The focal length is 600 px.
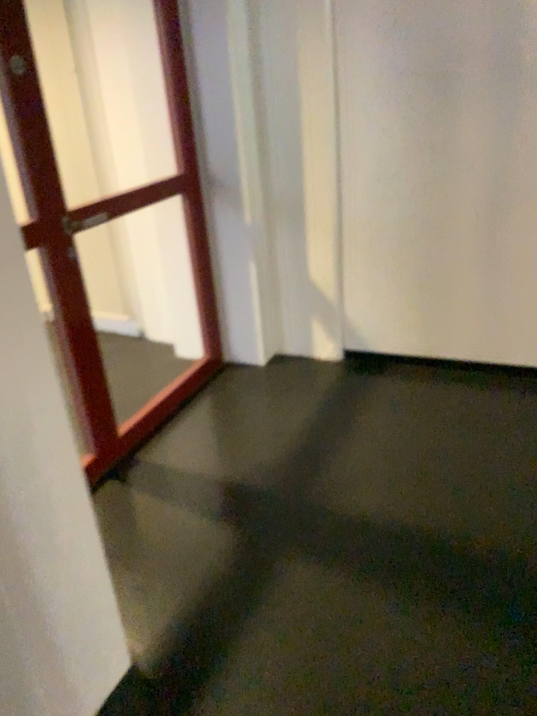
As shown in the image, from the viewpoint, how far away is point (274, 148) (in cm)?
305

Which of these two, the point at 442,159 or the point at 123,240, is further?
the point at 123,240

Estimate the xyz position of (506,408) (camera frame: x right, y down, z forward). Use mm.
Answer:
(1152, 280, 2908)

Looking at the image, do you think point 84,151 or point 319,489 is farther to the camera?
point 84,151

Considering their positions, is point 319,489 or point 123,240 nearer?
point 319,489

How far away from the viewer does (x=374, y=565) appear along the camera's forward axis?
201cm

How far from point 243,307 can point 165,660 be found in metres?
2.00

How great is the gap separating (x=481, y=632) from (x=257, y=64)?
256cm

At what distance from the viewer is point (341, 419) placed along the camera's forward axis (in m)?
2.89

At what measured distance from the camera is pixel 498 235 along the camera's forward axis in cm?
279

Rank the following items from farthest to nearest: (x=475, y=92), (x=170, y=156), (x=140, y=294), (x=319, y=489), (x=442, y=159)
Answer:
(x=140, y=294), (x=170, y=156), (x=442, y=159), (x=475, y=92), (x=319, y=489)

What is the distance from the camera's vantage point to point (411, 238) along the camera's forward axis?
2973 millimetres

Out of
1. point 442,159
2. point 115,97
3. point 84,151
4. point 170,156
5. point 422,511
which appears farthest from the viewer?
point 84,151

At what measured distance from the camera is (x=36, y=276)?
2.16m

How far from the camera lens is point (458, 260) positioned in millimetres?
2916

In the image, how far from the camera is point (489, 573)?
6.35ft

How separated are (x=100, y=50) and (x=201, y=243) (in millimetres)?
1130

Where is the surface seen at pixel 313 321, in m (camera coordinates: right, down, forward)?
(0.26, -0.16, 3.36)

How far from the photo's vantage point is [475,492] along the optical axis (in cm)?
231

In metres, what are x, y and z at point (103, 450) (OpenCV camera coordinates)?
(-0.70, 0.43, 2.57)

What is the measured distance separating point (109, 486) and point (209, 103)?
1831 millimetres

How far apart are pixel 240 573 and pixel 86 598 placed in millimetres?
637

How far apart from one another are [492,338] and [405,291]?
488mm
